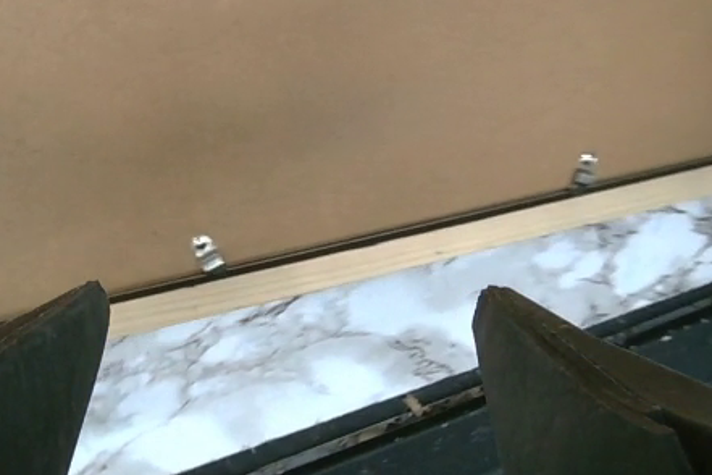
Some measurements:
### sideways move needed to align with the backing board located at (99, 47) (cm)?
Left: 7.6 cm.

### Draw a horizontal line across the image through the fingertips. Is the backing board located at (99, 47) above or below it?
Above.

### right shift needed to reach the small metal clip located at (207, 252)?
No.

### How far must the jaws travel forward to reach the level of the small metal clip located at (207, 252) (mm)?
74 mm.

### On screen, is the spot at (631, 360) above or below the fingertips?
Below.

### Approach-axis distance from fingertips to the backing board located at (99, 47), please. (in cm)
12.0 cm.

